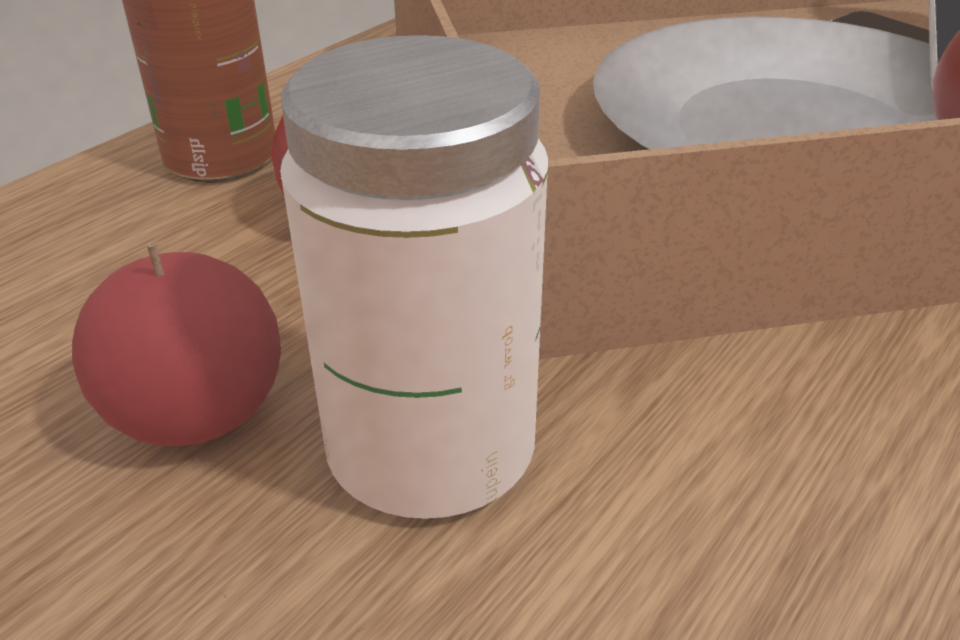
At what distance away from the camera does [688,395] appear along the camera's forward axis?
0.297m

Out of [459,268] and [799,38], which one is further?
[799,38]

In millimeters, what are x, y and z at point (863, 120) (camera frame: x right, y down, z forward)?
(187, -98, 440)

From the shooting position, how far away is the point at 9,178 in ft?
5.736

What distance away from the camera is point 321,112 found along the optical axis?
7.53 inches

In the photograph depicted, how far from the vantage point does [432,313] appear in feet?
0.675

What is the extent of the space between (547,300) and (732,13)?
357mm

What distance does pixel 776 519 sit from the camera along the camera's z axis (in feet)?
0.842

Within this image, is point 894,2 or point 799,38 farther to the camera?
point 894,2

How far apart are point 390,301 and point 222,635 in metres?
0.099

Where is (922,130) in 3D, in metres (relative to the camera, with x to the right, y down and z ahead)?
(0.140, -0.060, 0.284)

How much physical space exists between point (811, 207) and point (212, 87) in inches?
9.61

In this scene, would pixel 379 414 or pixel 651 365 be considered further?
pixel 651 365

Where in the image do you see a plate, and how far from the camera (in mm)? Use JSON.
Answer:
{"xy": [761, 80], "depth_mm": 478}

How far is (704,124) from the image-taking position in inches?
17.22

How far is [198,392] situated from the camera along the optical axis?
250 mm

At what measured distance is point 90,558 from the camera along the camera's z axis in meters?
0.247

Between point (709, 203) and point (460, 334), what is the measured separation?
4.50 inches
